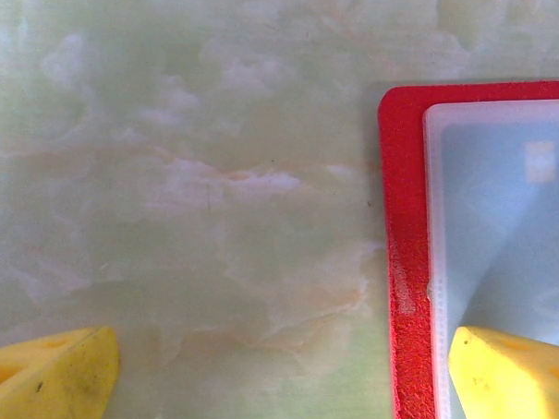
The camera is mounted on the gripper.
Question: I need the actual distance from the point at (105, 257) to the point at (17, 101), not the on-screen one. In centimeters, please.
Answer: 4.8 cm or so.

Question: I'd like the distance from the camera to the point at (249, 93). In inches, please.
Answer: It's 3.9 in away.

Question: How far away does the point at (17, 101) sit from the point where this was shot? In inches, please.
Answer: 3.8 in or so.

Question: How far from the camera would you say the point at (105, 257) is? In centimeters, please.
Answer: It's roughly 9.6 cm from the lens.

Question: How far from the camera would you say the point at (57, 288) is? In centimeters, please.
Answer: Approximately 9.5 cm.

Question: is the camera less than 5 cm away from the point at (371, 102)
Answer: no

